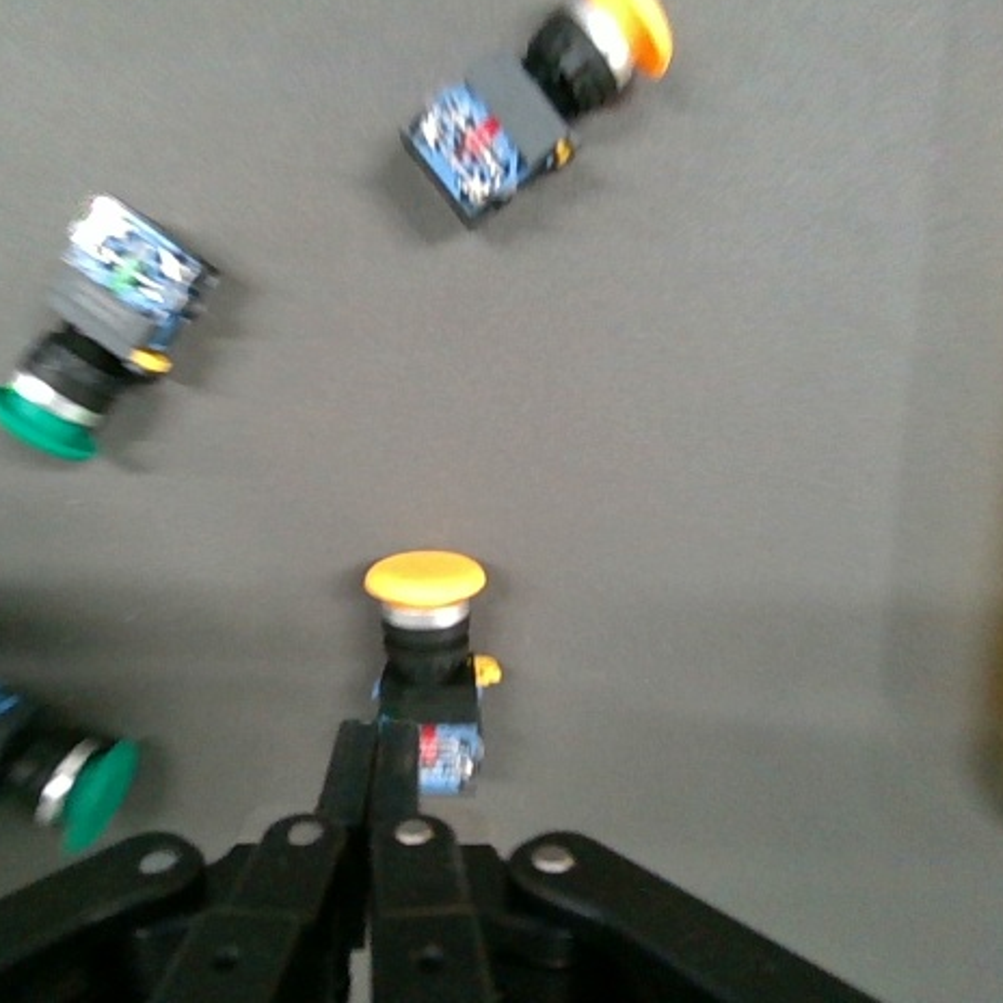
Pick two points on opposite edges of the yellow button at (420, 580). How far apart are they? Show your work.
Real span ≈ 4.0 cm
Endpoints: (364, 580), (485, 580)
Apparent span = 485 - 364 = 121 px
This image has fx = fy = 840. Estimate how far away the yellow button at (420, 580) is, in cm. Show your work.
Distance = focal length × real span / apparent span = 840 × 4.0 / 121 = 27.8 cm
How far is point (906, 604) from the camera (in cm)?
29.4
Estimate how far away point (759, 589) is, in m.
0.29
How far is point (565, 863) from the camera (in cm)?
10.7
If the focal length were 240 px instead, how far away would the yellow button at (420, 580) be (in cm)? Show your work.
Distance = focal length × real span / apparent span = 240 × 4.0 / 121 = 7.9 cm
